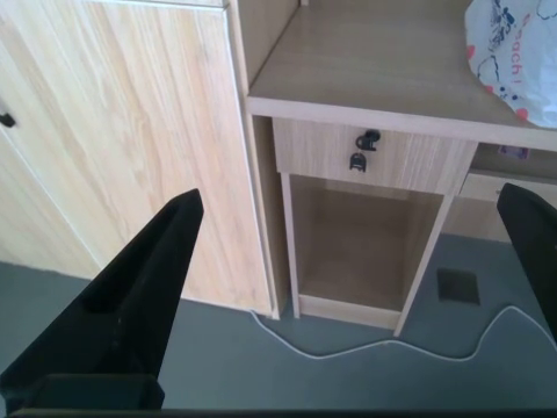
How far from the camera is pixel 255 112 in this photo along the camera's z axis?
1.667ft

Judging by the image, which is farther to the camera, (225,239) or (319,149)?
(225,239)

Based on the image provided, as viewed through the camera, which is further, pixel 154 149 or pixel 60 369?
pixel 154 149

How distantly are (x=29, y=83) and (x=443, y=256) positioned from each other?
3.264ft

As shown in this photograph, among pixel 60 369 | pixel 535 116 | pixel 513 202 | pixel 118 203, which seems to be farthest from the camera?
pixel 118 203

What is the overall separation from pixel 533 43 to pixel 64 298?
1.100 meters

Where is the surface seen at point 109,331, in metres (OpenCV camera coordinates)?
(-0.035, 0.025, 0.083)

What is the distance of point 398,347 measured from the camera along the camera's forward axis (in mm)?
906

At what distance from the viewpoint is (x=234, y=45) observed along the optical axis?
465 mm

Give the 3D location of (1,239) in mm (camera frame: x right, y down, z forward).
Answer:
(-624, 70, 937)

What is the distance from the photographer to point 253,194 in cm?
62.6

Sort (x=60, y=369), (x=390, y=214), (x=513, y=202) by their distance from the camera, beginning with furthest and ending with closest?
(x=390, y=214) → (x=513, y=202) → (x=60, y=369)

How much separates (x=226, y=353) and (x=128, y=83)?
0.640 m

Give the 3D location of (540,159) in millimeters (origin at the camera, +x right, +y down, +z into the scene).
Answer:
(380, -72, 525)

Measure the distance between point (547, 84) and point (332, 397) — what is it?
29.09 inches

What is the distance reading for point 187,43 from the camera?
0.468 m

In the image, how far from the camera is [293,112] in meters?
0.495

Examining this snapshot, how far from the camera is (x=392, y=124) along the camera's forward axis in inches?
18.57

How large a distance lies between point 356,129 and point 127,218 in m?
0.475

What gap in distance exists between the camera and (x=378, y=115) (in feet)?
1.542

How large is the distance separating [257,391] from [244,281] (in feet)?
0.845

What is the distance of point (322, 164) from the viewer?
1.836ft

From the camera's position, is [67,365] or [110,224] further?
[110,224]
